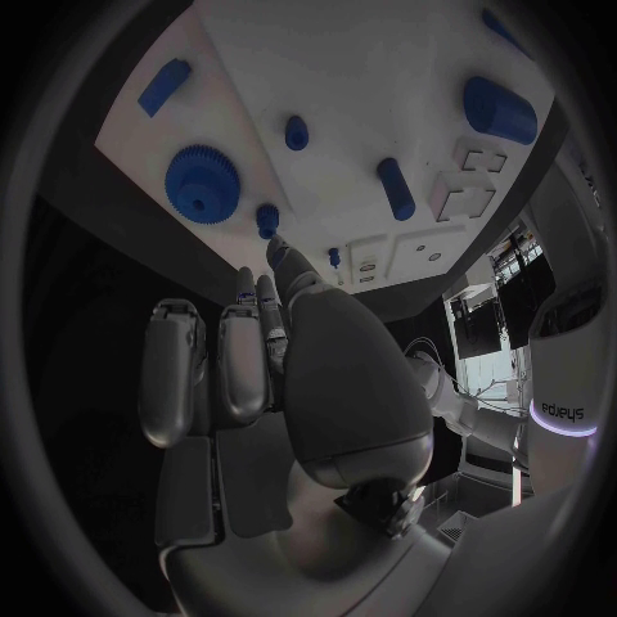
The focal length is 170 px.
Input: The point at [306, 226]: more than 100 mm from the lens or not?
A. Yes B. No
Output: A. Yes
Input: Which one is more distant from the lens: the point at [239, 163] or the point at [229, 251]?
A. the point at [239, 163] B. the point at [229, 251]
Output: B. the point at [229, 251]
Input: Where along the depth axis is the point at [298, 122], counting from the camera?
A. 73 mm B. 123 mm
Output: A. 73 mm
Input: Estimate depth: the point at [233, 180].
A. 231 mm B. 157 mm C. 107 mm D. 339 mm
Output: C. 107 mm
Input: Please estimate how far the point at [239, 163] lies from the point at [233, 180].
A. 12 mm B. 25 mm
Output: A. 12 mm
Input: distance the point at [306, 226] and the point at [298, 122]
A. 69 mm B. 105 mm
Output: B. 105 mm
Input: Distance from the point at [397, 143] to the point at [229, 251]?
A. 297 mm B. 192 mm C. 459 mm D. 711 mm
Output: B. 192 mm
